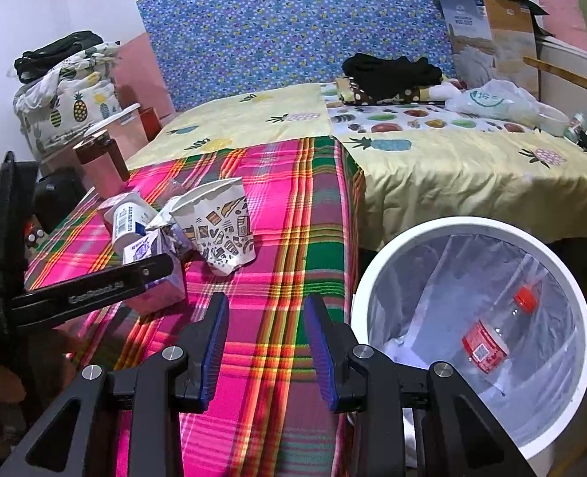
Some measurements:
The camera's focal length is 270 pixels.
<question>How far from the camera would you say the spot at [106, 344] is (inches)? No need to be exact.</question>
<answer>8 in.</answer>
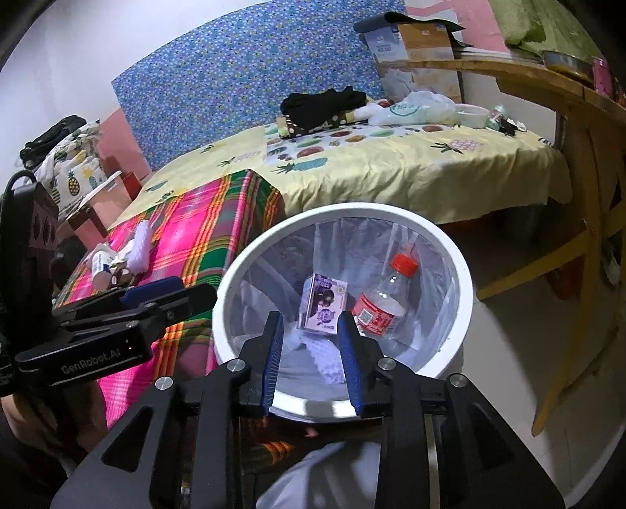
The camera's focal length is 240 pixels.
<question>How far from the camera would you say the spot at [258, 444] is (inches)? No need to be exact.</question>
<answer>7 in.</answer>
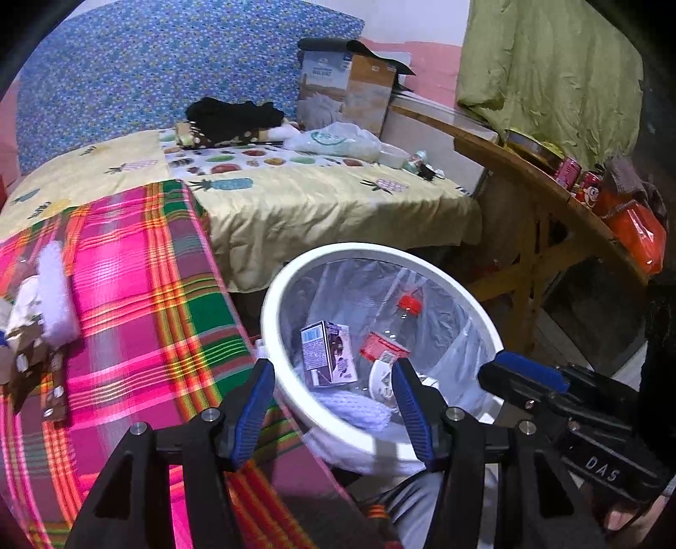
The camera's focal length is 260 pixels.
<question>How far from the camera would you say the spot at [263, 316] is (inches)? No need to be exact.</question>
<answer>8 in.</answer>
